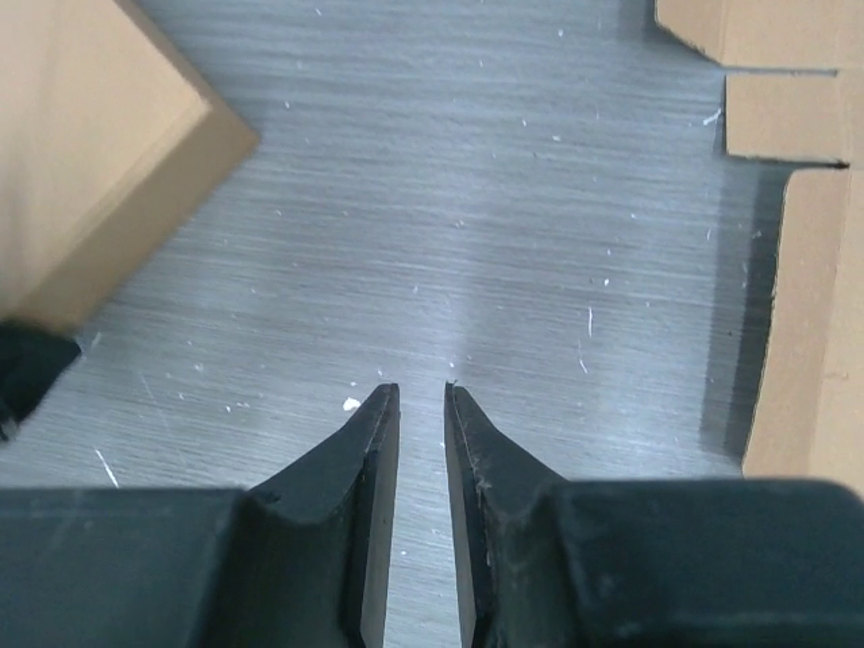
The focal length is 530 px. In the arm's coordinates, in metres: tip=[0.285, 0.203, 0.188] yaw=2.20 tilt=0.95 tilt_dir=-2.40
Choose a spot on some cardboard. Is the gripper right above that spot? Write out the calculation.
Cardboard: at (118, 138)
Spot straight below the gripper: (466, 378)
Error right in the picture: about -0.183 m
Error up in the picture: about 0.132 m
Picture right, in the arm's axes = (cos(yaw), sin(yaw)) = (cos(2.20), sin(2.20)) = (-0.589, 0.808)
Picture up, in the arm's axes = (-sin(yaw), cos(yaw)) = (-0.808, -0.589)
Move = error right * picture right + error up * picture up = -0.183 * (-0.589, 0.808) + 0.132 * (-0.808, -0.589) = (0.001, -0.226) m
Goal = tip + move = (0.285, 0.203) + (0.001, -0.226) = (0.286, -0.023) m
Length of the move = sqrt(0.001^2 + (-0.226)^2) = 0.226 m
Lined up (within 0.02 m)? 0.226 >= 0.02, so no
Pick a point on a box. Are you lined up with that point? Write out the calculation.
Box: at (802, 115)
Spot straight below the gripper: (466, 378)
Error right in the picture: about 0.190 m
Error up in the picture: about 0.146 m
Picture right, in the arm's axes = (cos(yaw), sin(yaw)) = (cos(2.20), sin(2.20)) = (-0.589, 0.808)
Picture up, in the arm's axes = (-sin(yaw), cos(yaw)) = (-0.808, -0.589)
Move = error right * picture right + error up * picture up = 0.190 * (-0.589, 0.808) + 0.146 * (-0.808, -0.589) = (-0.230, 0.068) m
Goal = tip + move = (0.285, 0.203) + (-0.230, 0.068) = (0.055, 0.271) m
Length of the move = sqrt((-0.230)^2 + 0.068^2) = 0.240 m
Lined up (within 0.02 m)? 0.240 >= 0.02, so no
